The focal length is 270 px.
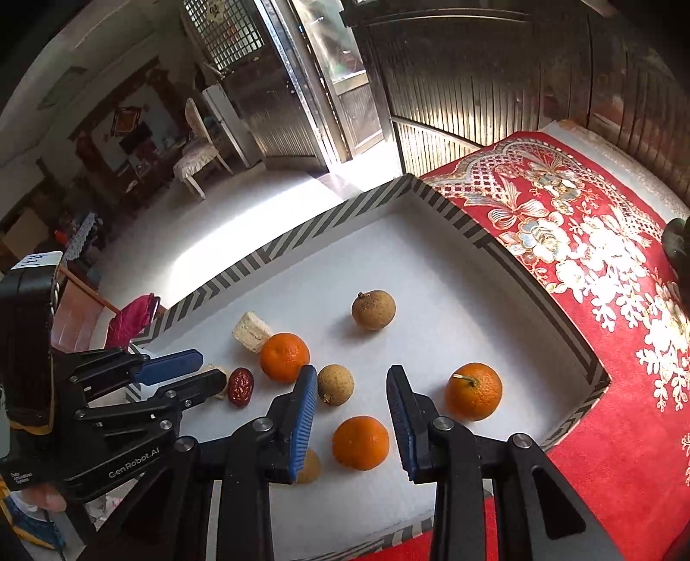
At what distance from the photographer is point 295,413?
8.5 cm

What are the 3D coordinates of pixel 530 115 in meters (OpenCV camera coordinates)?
(0.425, -0.444, 0.383)

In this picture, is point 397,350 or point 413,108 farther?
point 413,108

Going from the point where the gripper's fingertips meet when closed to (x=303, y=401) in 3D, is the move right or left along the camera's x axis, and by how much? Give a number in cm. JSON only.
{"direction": "left", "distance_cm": 1.7}

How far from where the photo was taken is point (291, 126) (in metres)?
1.556

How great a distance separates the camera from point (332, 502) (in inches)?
5.15

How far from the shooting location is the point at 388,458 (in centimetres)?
13.8

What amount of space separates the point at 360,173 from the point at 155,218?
8.576ft

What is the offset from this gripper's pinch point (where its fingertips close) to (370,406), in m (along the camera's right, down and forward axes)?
(0.014, 0.026, 0.029)

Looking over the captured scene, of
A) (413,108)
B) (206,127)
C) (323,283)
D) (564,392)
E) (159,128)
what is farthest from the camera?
(159,128)

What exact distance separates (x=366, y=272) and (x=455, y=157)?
0.797 metres

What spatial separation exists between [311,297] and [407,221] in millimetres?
109

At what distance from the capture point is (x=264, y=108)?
1499 mm

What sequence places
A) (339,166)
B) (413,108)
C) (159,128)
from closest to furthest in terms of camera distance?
1. (413,108)
2. (339,166)
3. (159,128)

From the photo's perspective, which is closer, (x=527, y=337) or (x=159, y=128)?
(x=527, y=337)

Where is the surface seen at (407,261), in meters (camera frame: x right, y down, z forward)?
(0.048, -0.036, 0.205)

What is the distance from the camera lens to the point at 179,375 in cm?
17.0

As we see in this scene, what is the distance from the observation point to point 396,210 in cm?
23.3

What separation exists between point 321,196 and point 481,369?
5.580 ft

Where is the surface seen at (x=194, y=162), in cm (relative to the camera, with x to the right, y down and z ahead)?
(-147.7, -139.7, 199.6)

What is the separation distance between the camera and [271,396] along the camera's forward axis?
0.179 metres

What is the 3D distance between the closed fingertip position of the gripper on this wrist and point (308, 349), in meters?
0.056

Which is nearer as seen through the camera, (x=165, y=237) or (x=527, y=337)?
(x=527, y=337)

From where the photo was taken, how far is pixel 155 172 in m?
2.910

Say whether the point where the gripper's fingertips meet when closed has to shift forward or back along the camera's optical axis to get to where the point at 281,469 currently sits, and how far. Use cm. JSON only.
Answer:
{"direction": "back", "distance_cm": 6.6}

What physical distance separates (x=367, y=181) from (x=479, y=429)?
1736 millimetres

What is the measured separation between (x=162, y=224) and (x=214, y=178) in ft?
2.540
